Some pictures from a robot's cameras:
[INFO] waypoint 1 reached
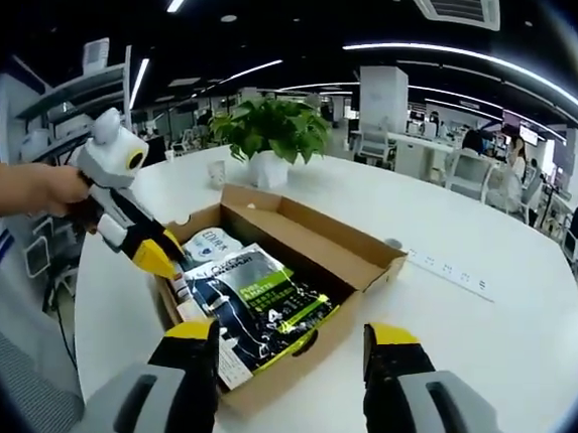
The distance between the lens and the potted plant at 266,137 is 58.0 cm.
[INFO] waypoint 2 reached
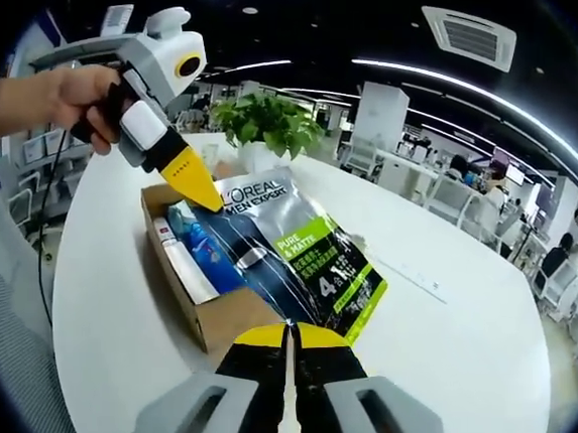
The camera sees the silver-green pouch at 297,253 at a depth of 14.8 cm.
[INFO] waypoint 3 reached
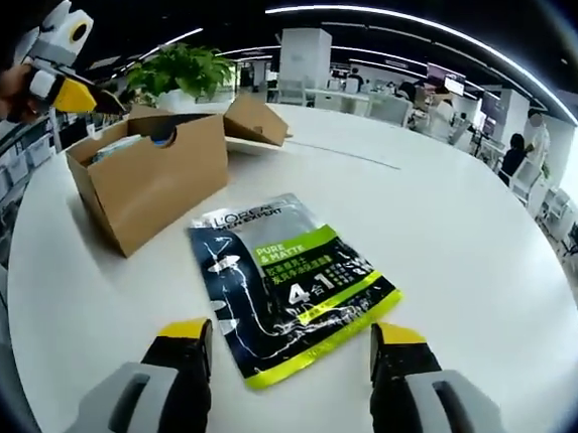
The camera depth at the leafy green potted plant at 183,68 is 49.3 cm.
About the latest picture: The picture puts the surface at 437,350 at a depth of 9.5 cm.
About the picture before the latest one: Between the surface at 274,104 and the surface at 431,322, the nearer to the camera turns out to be the surface at 431,322.
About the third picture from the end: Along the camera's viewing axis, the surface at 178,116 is 535.1 cm out.
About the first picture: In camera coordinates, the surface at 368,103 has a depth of 439.6 cm.
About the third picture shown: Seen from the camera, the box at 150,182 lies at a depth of 15.7 cm.
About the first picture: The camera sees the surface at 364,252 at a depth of 33.8 cm.
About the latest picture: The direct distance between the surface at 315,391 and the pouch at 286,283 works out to 7.6 cm.
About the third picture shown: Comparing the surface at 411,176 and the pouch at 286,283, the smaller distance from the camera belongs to the pouch at 286,283.
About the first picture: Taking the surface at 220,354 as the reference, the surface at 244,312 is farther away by 4.4 cm.
